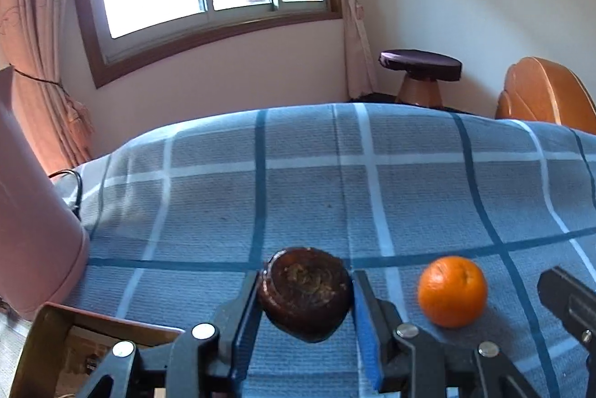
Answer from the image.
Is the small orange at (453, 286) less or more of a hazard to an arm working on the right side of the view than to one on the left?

more

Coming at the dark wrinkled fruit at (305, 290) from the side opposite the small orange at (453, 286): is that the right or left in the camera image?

left

